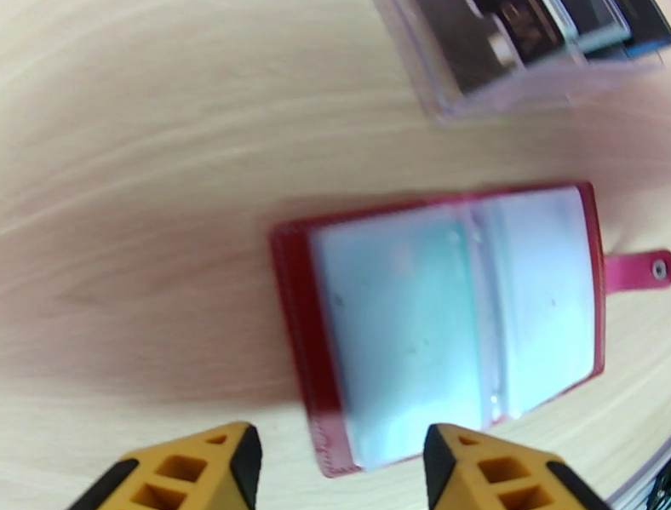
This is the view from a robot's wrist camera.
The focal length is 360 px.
(1) Work out how far the spot at x=121, y=264 is from the camera's viewpoint. (Unit: m)
Solution: 0.119
(2) Work out how far the spot at x=303, y=354 is from the camera's viewpoint. (Unit: m)
Solution: 0.126
(3) Work out how far the spot at x=80, y=307 is from the camera's viewpoint. (Unit: m)
Solution: 0.116
(4) Work out how far the spot at x=450, y=487 is from the camera's viewpoint. (Unit: m)
Solution: 0.066
(5) Work out how far the spot at x=362, y=432 is from the camera's viewpoint. (Unit: m)
Solution: 0.125
(6) Work out how far the spot at x=535, y=342 is from the camera's viewpoint. (Unit: m)
Solution: 0.135
(7) How far off is the spot at x=551, y=338 from whoever took this picture? (Unit: m)
Solution: 0.136
